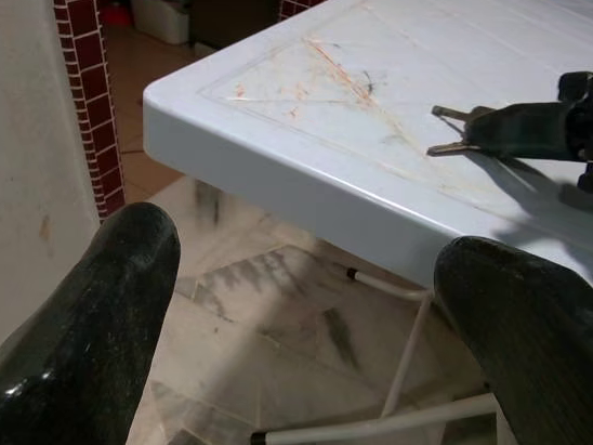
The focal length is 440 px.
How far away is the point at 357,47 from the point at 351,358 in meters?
0.72

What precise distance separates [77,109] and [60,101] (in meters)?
0.03

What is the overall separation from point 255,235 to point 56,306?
3.613 ft

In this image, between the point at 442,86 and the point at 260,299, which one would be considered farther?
the point at 260,299

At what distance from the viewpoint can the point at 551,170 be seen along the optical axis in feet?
0.90

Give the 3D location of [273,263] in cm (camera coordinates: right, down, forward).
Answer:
(-6.1, 10.2, 109.7)

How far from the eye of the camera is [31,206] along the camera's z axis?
27.34 inches

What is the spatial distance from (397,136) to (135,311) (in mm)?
232

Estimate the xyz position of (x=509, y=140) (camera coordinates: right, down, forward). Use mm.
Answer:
(118, -46, 246)

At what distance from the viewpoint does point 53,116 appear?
0.66m

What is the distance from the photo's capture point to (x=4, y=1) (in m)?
0.53

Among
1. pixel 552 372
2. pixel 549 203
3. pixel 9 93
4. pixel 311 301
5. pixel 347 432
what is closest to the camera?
pixel 552 372

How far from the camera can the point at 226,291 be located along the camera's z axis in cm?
101.4

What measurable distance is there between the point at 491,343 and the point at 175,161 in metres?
0.23

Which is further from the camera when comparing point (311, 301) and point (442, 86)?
point (311, 301)

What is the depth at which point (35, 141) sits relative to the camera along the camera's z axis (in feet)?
2.13

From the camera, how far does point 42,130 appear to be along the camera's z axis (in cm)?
65.3

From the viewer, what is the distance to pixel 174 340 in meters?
0.91

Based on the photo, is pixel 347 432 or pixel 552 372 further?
pixel 347 432

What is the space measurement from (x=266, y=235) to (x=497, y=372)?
3.580ft

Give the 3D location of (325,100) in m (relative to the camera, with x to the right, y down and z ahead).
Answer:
(0.019, -0.083, 0.296)

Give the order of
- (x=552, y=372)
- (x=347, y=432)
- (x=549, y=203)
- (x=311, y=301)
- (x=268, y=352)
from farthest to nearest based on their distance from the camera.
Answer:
(x=311, y=301), (x=268, y=352), (x=347, y=432), (x=549, y=203), (x=552, y=372)

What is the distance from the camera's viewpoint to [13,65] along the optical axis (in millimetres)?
573
